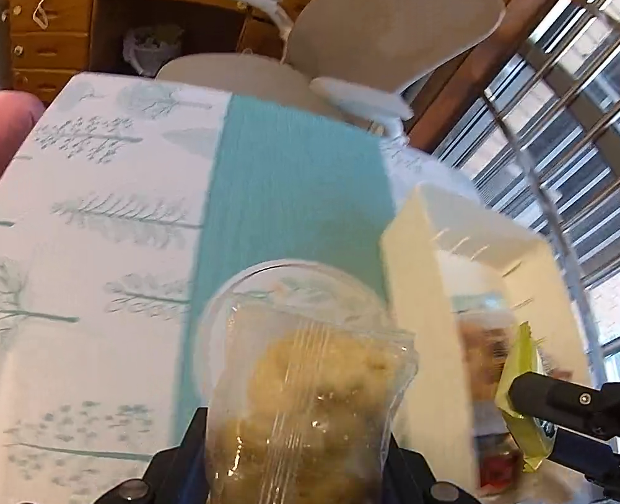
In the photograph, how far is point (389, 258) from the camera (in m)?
0.407

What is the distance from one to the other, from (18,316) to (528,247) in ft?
1.933

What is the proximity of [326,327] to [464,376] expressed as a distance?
19.4cm

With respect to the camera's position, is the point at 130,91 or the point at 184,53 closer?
the point at 130,91

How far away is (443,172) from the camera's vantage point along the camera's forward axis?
61.1cm

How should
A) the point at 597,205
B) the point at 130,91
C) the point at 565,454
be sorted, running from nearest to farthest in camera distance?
the point at 565,454 → the point at 130,91 → the point at 597,205

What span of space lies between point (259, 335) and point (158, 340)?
199 mm

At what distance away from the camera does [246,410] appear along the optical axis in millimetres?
98

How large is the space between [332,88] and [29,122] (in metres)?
0.553

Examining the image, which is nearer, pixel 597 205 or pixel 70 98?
pixel 70 98

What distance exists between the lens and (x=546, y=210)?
61.8cm

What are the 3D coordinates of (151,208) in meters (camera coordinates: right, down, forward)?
(-0.151, -0.046, 0.346)

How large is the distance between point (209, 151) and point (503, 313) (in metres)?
0.358

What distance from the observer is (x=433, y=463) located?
0.857ft

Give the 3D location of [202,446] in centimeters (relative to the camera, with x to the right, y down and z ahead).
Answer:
(-2.9, 5.1, 8.9)

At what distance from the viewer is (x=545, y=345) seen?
42.3 cm

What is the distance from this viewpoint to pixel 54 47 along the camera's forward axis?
96.0 centimetres

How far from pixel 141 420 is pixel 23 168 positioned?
0.963 feet

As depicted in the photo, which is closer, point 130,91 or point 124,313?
point 124,313

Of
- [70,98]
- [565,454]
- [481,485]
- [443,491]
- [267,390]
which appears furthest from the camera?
[70,98]

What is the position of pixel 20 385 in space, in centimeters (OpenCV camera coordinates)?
(-21.4, 8.9, 21.0)

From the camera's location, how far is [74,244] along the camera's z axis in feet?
0.962

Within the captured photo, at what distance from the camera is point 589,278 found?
50.3cm
